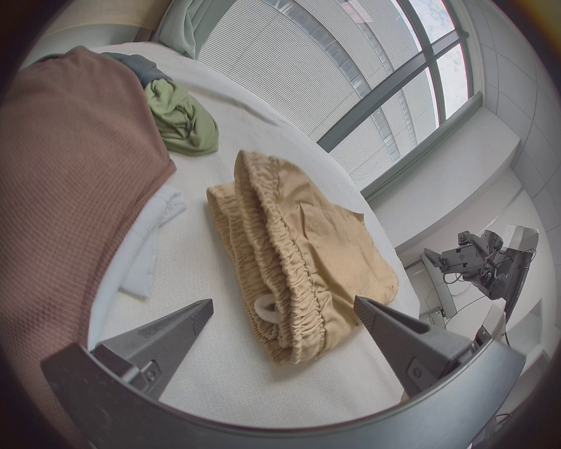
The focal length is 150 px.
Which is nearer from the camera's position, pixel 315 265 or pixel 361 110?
pixel 315 265

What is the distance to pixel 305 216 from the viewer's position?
16.7 cm

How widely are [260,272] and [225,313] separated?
0.042 meters

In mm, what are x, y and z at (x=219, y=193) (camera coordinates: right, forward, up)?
(-50, 118, 26)

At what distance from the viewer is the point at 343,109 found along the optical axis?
1.103 m

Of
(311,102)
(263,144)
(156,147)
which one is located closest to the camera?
(156,147)

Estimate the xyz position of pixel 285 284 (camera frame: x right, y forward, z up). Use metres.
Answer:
(0.003, 0.085, -0.035)

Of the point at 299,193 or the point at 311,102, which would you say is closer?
the point at 299,193

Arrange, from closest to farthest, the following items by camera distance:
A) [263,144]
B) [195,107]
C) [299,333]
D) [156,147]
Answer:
[299,333] < [156,147] < [195,107] < [263,144]

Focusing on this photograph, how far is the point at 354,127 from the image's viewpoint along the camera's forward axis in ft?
3.839

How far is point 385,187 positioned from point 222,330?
7.303 feet

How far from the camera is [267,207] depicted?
3.73 inches

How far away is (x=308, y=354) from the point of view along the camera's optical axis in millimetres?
77

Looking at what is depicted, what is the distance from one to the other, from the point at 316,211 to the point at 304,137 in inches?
33.81

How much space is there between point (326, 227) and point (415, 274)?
2.734 m

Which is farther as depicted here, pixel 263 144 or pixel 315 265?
pixel 263 144

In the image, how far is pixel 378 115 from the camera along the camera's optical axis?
1.100 metres

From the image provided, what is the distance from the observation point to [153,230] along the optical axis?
82 mm

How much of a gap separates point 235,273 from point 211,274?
2.1 centimetres

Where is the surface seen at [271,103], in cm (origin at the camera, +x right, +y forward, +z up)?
(-7.1, 94.4, 90.7)

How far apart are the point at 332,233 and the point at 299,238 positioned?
10.2 centimetres

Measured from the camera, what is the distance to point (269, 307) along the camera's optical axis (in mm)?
91

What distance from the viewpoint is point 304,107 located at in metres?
1.030
